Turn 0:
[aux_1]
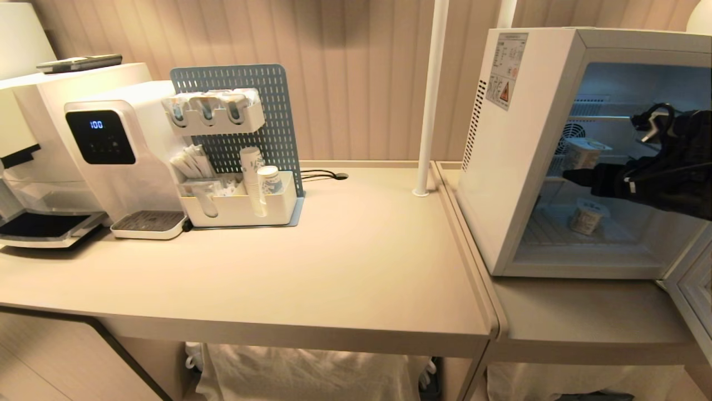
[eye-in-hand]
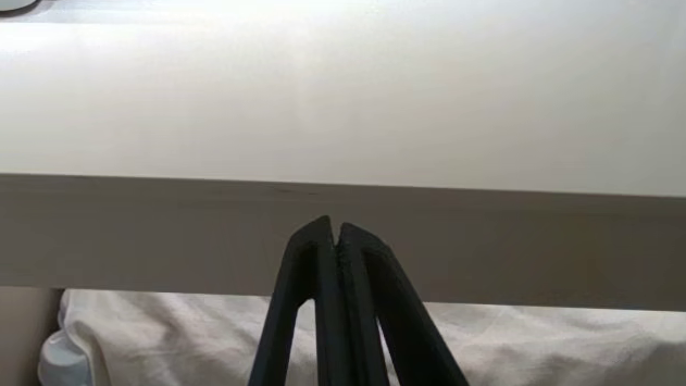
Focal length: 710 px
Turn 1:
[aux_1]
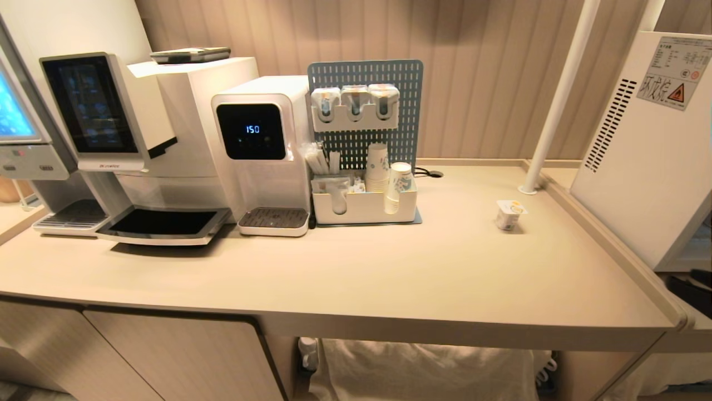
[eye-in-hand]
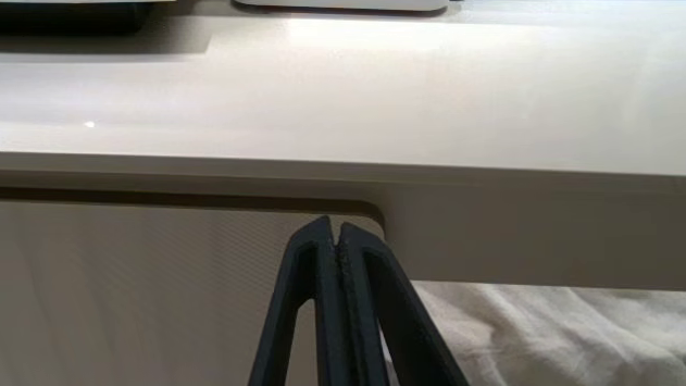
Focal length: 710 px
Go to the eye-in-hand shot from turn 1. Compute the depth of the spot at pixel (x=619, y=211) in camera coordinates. 472 mm
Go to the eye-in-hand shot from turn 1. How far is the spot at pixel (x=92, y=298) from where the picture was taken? 504 mm
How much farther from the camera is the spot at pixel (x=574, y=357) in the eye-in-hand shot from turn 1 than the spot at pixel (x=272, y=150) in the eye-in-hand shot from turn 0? 322 mm
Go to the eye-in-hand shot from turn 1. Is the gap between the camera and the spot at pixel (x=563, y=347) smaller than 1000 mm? yes
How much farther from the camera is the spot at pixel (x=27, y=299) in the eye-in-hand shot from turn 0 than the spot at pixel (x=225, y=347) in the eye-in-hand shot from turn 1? 162 mm
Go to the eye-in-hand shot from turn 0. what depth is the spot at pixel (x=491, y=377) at 722 mm
